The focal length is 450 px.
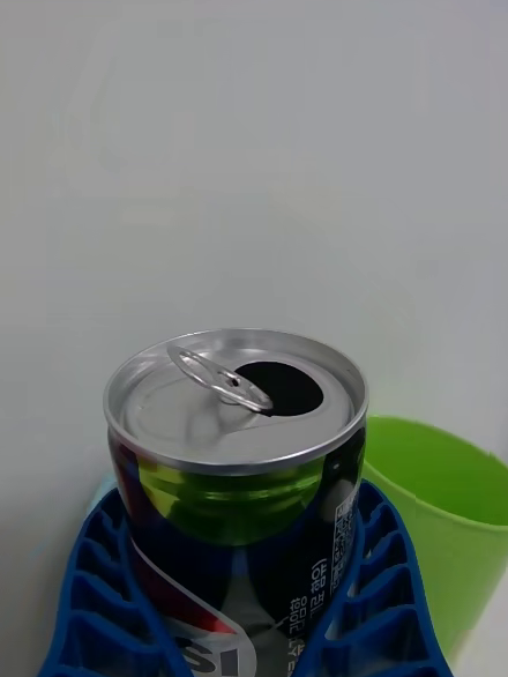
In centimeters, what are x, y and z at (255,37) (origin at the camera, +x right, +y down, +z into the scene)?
(0.1, -17.3, 25.8)

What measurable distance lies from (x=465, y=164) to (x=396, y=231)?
0.097 metres

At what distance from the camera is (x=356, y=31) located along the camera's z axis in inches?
11.61

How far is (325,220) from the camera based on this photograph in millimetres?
341

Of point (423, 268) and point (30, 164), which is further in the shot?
point (423, 268)

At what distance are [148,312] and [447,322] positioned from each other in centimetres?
35.3

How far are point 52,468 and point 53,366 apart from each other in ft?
0.242

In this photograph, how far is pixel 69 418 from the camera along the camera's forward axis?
0.284 m

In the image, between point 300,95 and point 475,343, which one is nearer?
point 300,95

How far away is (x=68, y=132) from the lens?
222mm

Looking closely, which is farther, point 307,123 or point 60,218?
point 307,123

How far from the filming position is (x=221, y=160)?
275 mm

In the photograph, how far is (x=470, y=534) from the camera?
0.345 metres

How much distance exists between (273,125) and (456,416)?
0.486 meters

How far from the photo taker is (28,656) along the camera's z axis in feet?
1.120

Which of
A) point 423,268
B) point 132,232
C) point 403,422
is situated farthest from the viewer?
point 403,422

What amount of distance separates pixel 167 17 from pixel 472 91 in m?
0.279

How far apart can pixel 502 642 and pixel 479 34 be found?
62.4 centimetres

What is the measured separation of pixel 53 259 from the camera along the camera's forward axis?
241mm

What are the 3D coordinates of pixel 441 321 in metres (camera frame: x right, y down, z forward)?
(0.204, -0.018, 0.495)

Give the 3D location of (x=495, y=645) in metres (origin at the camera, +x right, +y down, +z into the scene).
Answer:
(0.275, 0.348, 0.517)

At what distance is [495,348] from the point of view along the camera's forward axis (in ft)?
1.967

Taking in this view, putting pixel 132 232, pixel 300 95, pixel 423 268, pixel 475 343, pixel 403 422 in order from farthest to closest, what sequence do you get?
1. pixel 475 343
2. pixel 403 422
3. pixel 423 268
4. pixel 300 95
5. pixel 132 232
